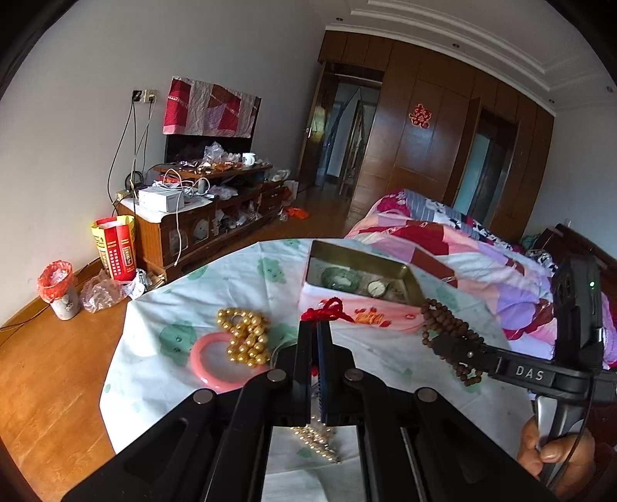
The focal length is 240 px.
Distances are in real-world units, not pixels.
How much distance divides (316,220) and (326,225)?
0.153 metres

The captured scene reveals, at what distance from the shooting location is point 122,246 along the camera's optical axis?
942 mm

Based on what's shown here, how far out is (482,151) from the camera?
8.989 feet

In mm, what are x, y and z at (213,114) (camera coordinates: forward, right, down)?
(1257, -652, -1014)

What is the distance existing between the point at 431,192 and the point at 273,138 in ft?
6.863

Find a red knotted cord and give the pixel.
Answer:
(328, 311)

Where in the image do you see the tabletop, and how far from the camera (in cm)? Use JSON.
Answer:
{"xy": [239, 278], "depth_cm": 34.7}

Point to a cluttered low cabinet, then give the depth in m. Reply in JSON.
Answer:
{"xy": [201, 224], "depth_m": 1.268}

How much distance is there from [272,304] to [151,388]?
0.199 m

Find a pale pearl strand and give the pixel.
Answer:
[316,440]

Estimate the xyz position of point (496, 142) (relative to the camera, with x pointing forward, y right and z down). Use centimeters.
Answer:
(244.6, 285.9, -191.8)

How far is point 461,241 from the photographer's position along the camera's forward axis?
0.868 metres

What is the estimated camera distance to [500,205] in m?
2.305

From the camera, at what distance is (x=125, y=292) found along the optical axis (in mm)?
941

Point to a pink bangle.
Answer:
(204, 363)

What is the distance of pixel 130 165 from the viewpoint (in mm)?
990

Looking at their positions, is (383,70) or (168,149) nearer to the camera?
(168,149)

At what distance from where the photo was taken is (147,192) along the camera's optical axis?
35.95 inches

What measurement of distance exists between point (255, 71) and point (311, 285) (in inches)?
87.17

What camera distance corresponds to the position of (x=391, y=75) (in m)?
2.231

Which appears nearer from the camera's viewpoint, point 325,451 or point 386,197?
point 325,451

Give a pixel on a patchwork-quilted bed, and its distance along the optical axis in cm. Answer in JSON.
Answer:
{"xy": [444, 247], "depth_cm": 85.1}
